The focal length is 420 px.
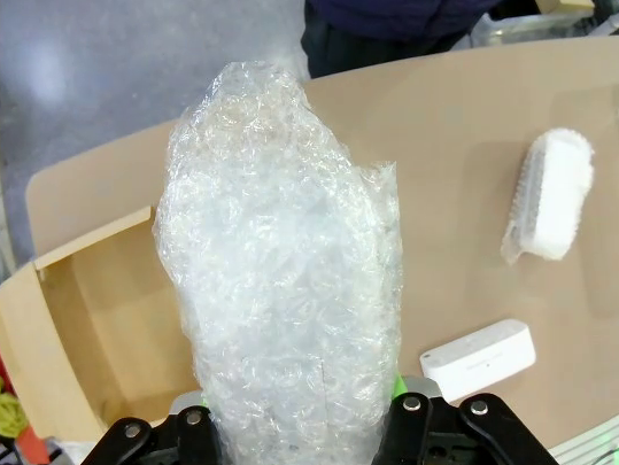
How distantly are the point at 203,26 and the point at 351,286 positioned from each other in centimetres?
158.3

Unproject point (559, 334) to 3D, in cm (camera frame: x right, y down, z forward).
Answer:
(35.2, 14.2, 50.2)

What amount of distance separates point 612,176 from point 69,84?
5.793ft

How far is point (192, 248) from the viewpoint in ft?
0.31

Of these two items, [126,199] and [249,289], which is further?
[126,199]

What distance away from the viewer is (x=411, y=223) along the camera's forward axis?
505 millimetres

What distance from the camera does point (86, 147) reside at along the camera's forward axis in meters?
1.42

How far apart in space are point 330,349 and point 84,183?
53.3cm

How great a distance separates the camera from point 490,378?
0.43 m

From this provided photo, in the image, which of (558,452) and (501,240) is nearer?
(501,240)

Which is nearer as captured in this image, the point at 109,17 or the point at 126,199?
the point at 126,199

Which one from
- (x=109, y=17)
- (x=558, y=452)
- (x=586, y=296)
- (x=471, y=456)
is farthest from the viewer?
(x=109, y=17)

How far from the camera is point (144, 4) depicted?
1.41 m

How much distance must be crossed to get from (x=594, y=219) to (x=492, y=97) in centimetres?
22.8

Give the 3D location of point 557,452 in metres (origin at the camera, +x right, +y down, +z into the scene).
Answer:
(0.493, 0.431, 0.640)

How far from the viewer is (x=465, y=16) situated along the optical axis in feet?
1.75

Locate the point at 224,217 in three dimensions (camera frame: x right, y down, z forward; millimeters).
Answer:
(-19, -3, 93)

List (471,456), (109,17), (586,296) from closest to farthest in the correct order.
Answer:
(471,456) → (586,296) → (109,17)

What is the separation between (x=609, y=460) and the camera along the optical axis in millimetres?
631

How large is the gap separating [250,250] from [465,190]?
464mm

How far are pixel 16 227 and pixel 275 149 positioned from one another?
1786 mm

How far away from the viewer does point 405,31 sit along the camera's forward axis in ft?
1.85

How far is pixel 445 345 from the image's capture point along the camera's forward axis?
506 mm
